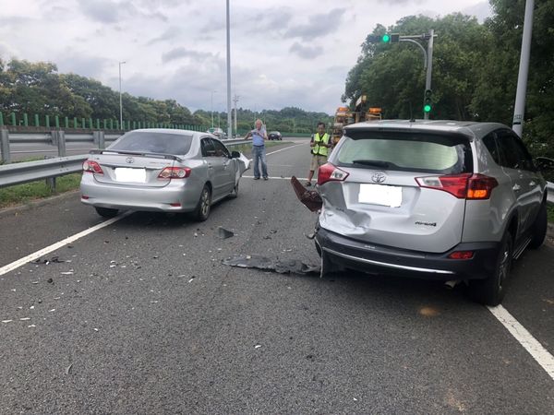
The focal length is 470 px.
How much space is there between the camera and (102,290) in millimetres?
4543

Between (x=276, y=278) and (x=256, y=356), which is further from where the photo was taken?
(x=276, y=278)

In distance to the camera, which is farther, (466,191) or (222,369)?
(466,191)

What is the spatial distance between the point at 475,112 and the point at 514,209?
2248 cm

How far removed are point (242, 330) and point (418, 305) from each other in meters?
1.74

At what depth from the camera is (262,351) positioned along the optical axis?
11.4 ft

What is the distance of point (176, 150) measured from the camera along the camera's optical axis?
24.8ft

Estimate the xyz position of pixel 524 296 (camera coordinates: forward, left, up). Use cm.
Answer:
(478, -250, -90)

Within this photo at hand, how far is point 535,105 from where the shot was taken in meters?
15.0

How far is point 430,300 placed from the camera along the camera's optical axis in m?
4.60

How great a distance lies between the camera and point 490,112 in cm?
2320

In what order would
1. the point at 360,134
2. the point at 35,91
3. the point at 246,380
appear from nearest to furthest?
the point at 246,380 → the point at 360,134 → the point at 35,91

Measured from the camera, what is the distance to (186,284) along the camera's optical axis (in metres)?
4.82

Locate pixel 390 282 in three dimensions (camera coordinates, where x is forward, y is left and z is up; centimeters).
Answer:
(509, -121, -81)

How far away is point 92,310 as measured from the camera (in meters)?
4.08

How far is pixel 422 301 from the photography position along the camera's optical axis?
457 cm

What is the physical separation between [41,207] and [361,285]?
6291mm

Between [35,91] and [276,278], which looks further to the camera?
[35,91]

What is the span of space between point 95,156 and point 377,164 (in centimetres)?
473

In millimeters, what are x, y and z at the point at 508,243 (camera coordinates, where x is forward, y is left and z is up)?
(4562, -2225, -351)

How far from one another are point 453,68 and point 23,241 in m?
37.0

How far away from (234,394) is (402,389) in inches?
42.0

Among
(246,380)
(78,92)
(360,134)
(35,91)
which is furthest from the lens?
(78,92)
